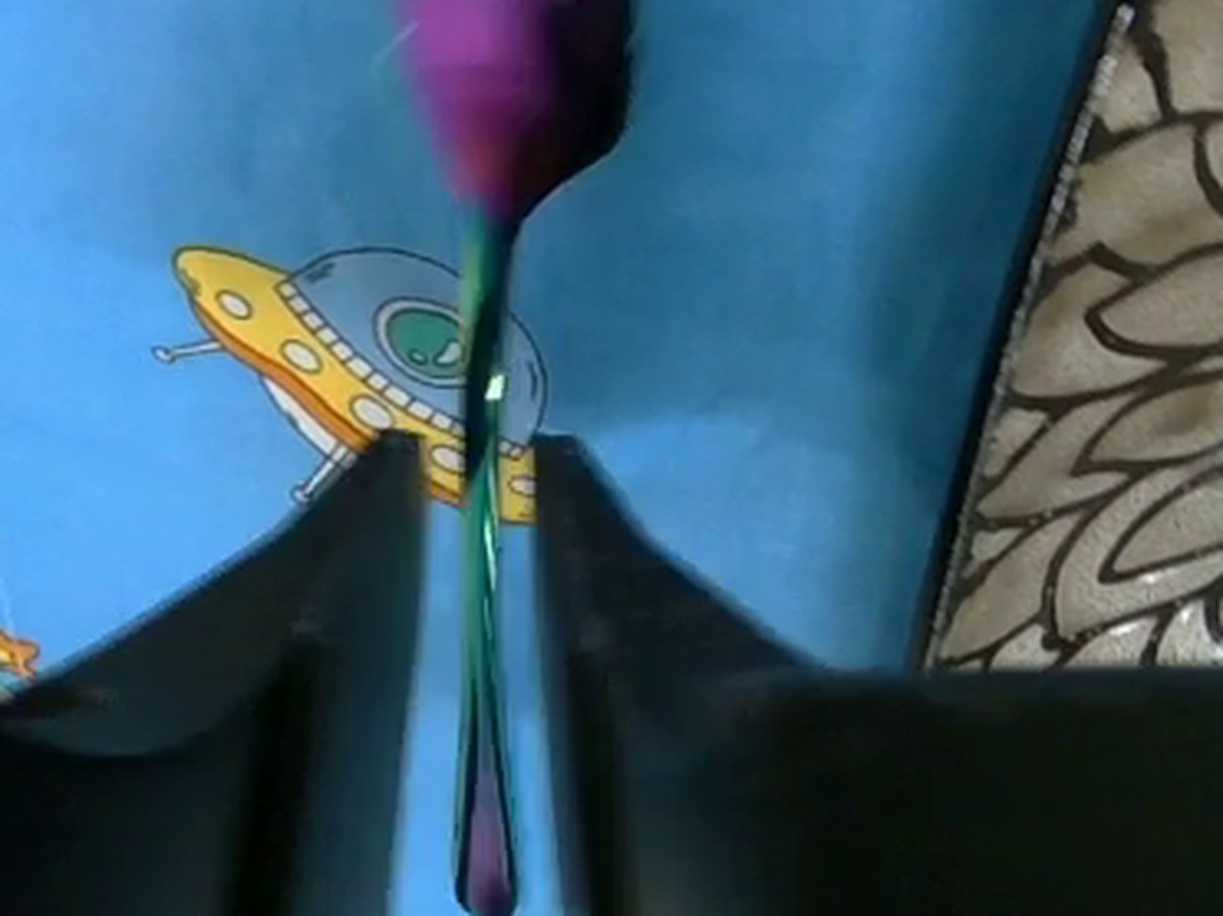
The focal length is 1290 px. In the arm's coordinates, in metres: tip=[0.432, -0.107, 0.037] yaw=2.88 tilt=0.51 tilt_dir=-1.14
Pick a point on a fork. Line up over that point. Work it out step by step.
Fork: at (522, 64)
Where the gripper would land: (498, 412)
Gap right in the image ~ 0.006 m
Gap up in the image ~ 0.046 m
Image right, in the arm's axes = (cos(yaw), sin(yaw)) = (cos(2.88), sin(2.88)) = (-0.966, 0.259)
Image up, in the arm's axes = (-sin(yaw), cos(yaw)) = (-0.259, -0.966)
Move = gap right * image right + gap up * image up = 0.006 * (-0.966, 0.259) + 0.046 * (-0.259, -0.966) = (-0.018, -0.043) m
Goal = tip + move = (0.432, -0.107) + (-0.018, -0.043) = (0.414, -0.150) m
Length of the move = sqrt((-0.018)**2 + (-0.043)**2) = 0.047 m
Lined up to begin with (within 0.02 m)? 0.047 >= 0.02, so no
